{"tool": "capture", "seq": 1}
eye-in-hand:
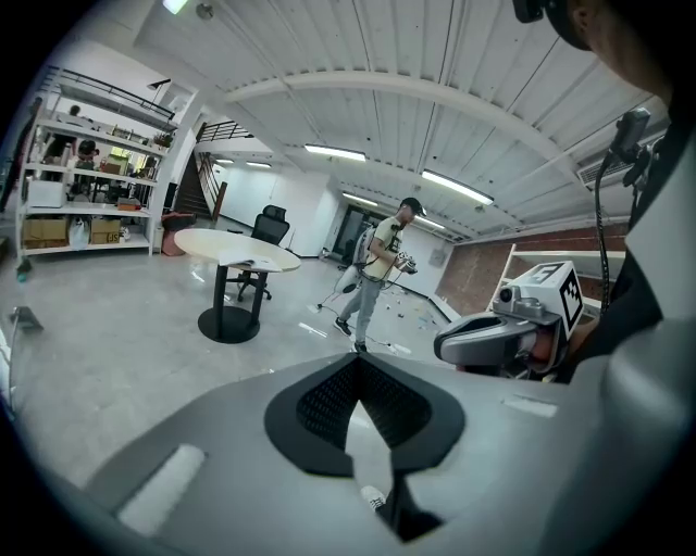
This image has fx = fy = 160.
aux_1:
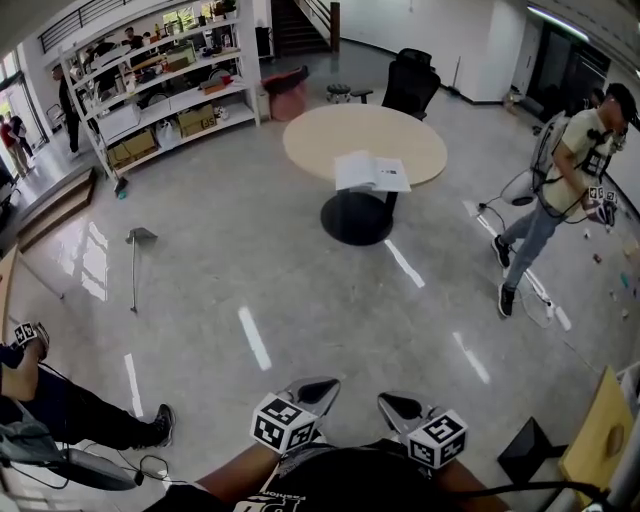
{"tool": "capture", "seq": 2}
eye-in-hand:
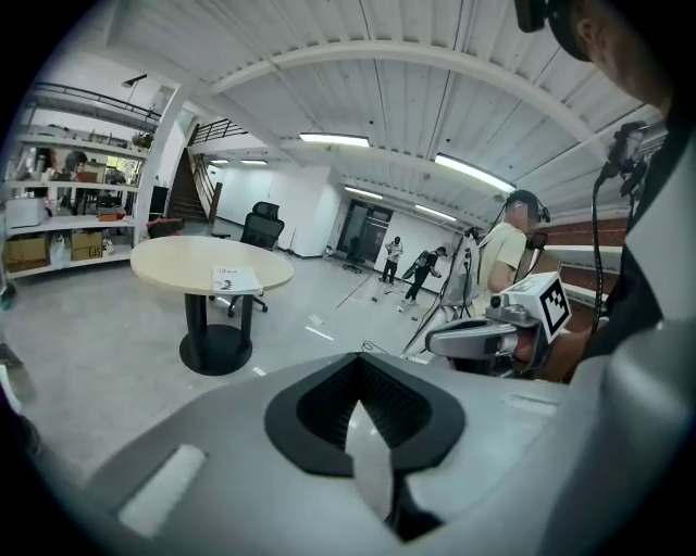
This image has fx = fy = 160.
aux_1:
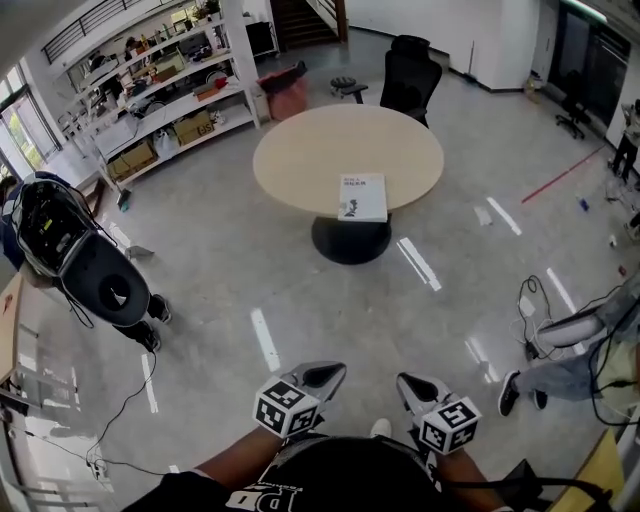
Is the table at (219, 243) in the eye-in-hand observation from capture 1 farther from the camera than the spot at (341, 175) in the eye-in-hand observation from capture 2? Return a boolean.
false
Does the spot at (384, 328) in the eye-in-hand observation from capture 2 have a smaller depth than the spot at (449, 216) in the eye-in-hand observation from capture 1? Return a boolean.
true
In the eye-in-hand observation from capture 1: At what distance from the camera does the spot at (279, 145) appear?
3.28 metres
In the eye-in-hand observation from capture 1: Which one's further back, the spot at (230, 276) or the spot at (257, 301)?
the spot at (230, 276)
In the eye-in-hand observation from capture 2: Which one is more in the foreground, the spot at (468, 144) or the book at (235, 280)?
the book at (235, 280)
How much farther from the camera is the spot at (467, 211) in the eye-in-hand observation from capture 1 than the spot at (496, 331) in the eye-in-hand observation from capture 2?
3.30 metres
